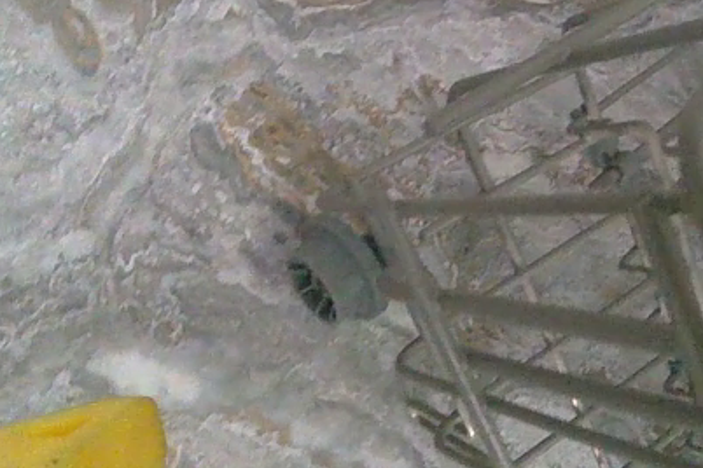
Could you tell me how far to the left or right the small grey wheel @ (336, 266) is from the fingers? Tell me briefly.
Best guess: 3.0 cm left.
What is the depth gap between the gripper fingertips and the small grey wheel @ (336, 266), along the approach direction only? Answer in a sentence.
The small grey wheel @ (336, 266) is 10.1 cm ahead.
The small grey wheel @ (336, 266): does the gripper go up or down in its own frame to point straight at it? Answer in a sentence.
For pointing at the small grey wheel @ (336, 266), the required vertical shift in gripper coordinates is down.
